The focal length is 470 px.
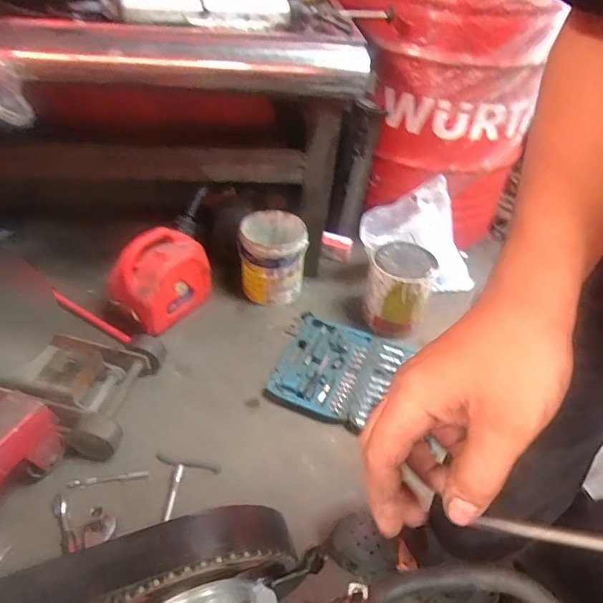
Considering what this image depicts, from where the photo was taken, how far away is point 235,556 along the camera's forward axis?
240 mm

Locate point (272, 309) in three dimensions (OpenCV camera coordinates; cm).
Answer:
(-8.1, 2.3, 130.7)

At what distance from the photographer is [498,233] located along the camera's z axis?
1.652 m

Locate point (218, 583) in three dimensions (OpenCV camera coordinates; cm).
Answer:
(-4.5, 15.2, 25.2)

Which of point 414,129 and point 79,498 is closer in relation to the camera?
point 79,498

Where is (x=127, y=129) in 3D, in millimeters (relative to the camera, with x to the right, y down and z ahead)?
(-443, -439, 1189)

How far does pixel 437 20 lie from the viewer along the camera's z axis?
114.2cm

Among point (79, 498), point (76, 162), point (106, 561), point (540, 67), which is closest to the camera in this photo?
point (106, 561)

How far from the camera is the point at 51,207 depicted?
131.0 centimetres

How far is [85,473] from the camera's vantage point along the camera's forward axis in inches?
35.32

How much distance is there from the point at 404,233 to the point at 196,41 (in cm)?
71.3

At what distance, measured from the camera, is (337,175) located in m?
1.463

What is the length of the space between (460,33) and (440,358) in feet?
3.952

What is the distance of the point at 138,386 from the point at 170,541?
2.815 ft

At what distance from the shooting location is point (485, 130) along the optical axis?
1.315 m

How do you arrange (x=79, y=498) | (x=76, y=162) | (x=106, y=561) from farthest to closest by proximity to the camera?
(x=76, y=162)
(x=79, y=498)
(x=106, y=561)

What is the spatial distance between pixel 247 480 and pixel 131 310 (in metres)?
0.479

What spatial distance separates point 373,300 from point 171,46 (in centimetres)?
72.1

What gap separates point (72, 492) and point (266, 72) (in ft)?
2.936

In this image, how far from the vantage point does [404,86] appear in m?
1.255

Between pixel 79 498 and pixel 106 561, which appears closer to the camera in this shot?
pixel 106 561

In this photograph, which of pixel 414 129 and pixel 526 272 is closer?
pixel 526 272

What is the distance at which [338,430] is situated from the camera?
3.312ft
